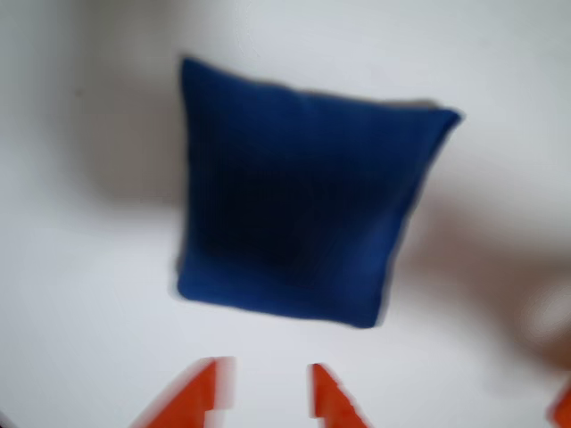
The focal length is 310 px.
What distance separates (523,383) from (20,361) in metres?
0.327

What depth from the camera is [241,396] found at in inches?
8.26

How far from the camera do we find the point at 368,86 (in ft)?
0.472

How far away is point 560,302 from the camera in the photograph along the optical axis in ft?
0.585

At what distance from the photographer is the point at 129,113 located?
0.144 m

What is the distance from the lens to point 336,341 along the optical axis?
192mm

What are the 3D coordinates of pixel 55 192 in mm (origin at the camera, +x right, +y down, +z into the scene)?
(-115, -13, 156)

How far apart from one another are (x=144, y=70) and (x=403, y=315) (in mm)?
182

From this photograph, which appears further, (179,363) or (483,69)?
(179,363)

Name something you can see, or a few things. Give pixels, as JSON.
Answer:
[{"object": "whole bag", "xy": [294, 192]}]

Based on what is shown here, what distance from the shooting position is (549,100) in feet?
0.483

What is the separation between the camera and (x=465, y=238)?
16.2 cm

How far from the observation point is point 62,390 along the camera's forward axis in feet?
0.701

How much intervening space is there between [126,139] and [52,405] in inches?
8.20

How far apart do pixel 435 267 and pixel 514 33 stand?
11.6 cm

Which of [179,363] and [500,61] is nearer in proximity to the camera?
[500,61]

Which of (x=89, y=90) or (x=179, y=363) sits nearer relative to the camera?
(x=89, y=90)

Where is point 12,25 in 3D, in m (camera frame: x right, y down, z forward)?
(-0.115, -0.082, 0.126)
